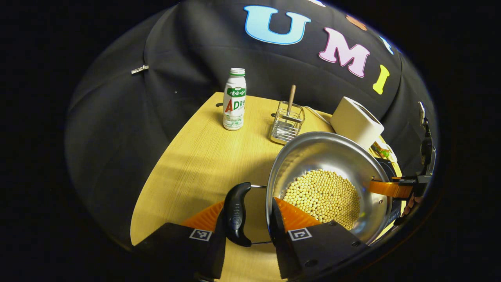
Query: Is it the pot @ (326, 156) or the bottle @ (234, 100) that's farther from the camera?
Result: Farther: the bottle
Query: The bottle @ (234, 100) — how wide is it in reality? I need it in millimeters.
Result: Roughly 55 millimeters.
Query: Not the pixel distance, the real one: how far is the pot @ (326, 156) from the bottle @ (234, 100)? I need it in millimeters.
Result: It's about 257 millimeters.
